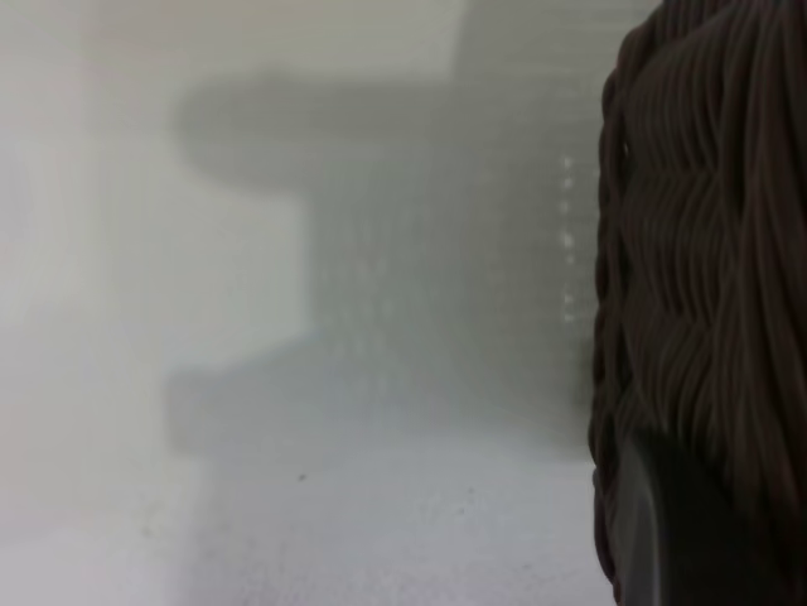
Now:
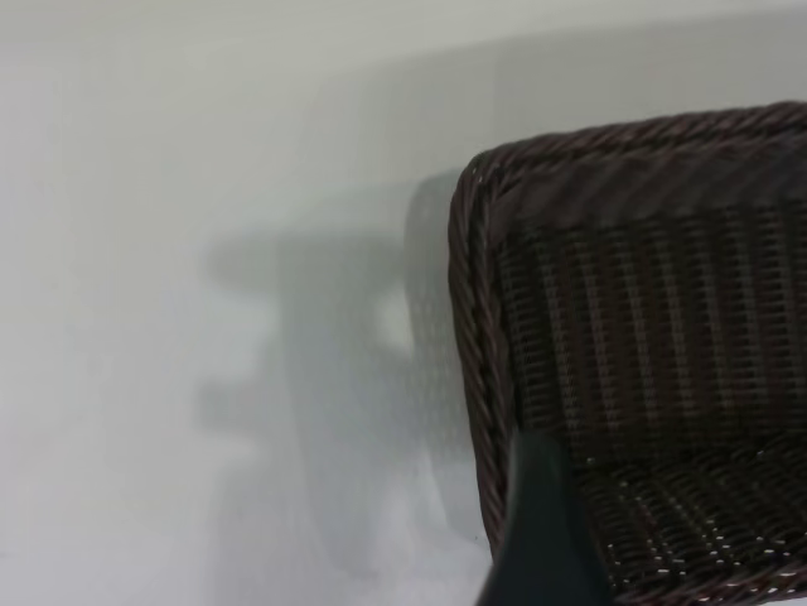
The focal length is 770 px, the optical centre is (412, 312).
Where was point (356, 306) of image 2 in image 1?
[436, 165]
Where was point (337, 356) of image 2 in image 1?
[385, 250]
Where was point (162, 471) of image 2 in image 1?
[36, 395]
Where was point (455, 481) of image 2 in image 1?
[546, 501]
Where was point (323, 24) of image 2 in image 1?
out of view
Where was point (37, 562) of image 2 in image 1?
out of view
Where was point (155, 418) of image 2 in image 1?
[37, 298]
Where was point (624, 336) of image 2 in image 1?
out of view
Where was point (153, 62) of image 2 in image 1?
out of view
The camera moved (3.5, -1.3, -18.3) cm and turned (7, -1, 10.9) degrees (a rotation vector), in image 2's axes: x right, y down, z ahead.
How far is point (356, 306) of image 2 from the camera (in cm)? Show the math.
Same point in image 1: (436, 165)
Lens distortion: small
Corrected for the turn = (436, 165) rotated by (-7, 1, -10.9) degrees = (430, 257)
Disparity in x = 430 - 356 = 74 px
Pixels from centre = 430 - 412 = 18 px
Depth = (focal length * move right - pixels from centre * move ahead) / disparity = (770 * 3.5 - 18 * (-18.3)) / 74 = (2695 - (-329.4)) / 74 = 3024.4 / 74 = 40.9 cm
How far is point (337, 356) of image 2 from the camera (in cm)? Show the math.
Same point in image 1: (385, 250)
Lens distortion: small
Corrected for the turn = (385, 250) rotated by (-7, 1, -10.9) degrees = (396, 349)
Disparity in x = 396 - 337 = 59 px
Pixels from centre = 396 - 412 = -16 px
Depth = (focal length * move right - pixels from centre * move ahead) / disparity = (770 * 3.5 - (-16) * (-18.3)) / 59 = (2695 - 292.8) / 59 = 2402.2 / 59 = 40.7 cm
